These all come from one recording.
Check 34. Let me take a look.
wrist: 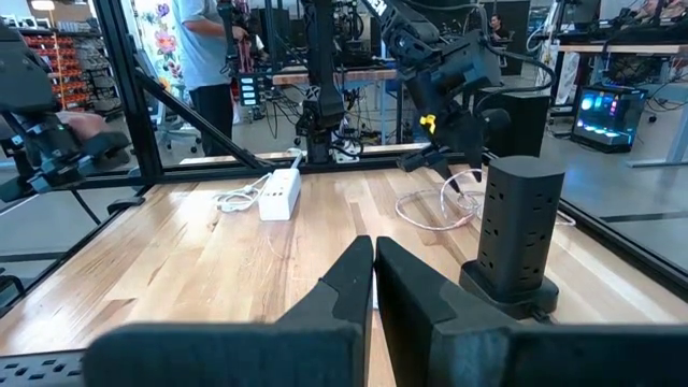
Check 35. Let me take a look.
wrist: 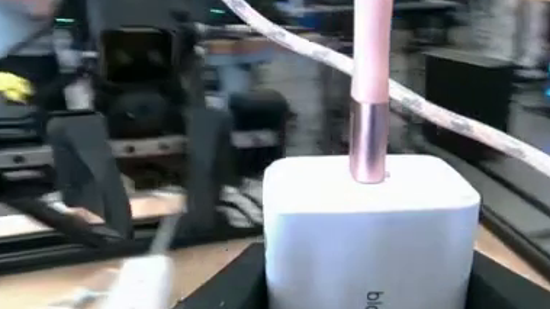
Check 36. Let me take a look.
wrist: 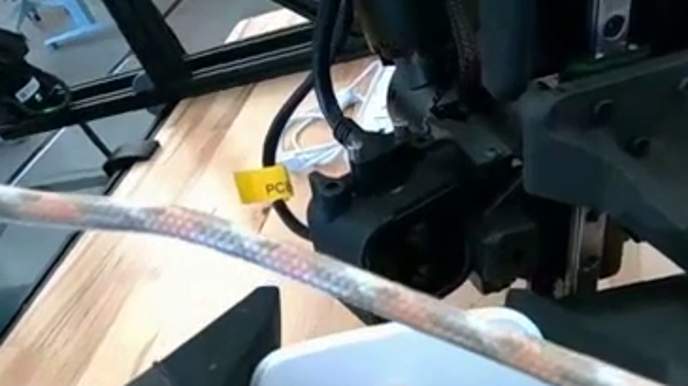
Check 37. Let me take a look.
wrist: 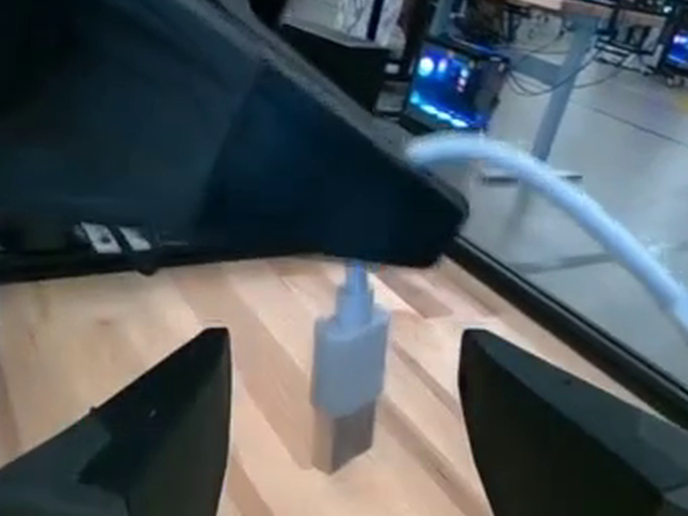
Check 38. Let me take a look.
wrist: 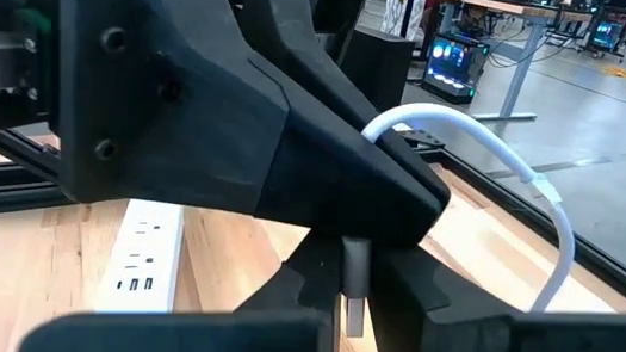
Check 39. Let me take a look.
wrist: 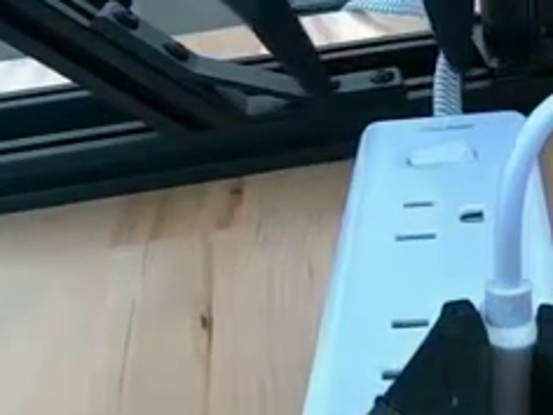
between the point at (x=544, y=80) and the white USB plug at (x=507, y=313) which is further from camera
The point at (x=544, y=80).
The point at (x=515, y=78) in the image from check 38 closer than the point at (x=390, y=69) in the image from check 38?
No.
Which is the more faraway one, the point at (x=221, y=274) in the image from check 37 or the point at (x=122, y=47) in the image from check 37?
The point at (x=221, y=274) in the image from check 37.
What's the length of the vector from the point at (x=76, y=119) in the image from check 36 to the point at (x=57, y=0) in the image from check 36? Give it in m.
3.98 metres.
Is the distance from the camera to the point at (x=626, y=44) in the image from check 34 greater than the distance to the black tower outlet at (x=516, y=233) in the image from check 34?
Yes.
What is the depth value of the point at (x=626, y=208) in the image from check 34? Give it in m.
2.02 metres.
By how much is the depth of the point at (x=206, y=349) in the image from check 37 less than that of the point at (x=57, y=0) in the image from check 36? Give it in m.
4.06 metres.
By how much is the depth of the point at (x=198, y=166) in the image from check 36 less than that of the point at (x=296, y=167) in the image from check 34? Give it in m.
0.21 metres.
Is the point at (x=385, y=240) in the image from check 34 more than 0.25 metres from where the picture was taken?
No.
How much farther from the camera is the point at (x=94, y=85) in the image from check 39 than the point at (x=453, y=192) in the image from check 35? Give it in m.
0.20 metres.
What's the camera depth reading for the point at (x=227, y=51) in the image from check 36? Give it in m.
0.67 metres.
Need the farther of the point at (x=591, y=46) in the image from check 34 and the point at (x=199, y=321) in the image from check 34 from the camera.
The point at (x=591, y=46) in the image from check 34.
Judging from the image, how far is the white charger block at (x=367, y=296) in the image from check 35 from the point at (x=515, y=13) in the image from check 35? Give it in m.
4.43 metres.
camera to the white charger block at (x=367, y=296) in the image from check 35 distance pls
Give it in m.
0.08 metres.
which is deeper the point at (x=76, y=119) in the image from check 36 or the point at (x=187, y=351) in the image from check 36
The point at (x=76, y=119) in the image from check 36.
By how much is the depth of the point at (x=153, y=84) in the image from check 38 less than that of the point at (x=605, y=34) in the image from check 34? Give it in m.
2.86 metres.
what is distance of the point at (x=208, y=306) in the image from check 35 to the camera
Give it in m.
0.07 metres.
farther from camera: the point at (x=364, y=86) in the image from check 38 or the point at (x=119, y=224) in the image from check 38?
The point at (x=364, y=86) in the image from check 38.
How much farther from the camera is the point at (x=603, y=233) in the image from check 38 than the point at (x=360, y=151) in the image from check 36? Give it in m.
1.66 metres.
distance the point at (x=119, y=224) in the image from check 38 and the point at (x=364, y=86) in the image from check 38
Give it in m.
2.37 metres.
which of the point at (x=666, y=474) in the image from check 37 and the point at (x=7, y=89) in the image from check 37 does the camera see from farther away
The point at (x=7, y=89) in the image from check 37.
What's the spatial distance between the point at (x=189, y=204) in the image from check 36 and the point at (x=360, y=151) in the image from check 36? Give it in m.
0.31 metres.
